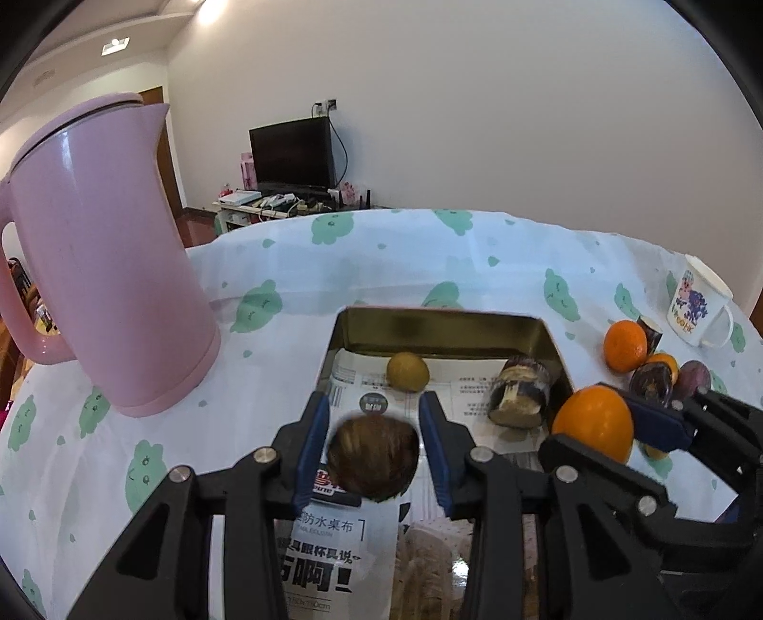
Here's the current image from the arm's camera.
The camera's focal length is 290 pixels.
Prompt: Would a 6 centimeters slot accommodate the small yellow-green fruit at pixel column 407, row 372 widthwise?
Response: yes

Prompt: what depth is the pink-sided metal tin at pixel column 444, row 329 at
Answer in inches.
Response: 8.1 inches

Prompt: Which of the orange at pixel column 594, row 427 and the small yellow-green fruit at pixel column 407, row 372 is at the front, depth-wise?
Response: the orange

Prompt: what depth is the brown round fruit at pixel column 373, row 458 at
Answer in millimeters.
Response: 97 millimeters

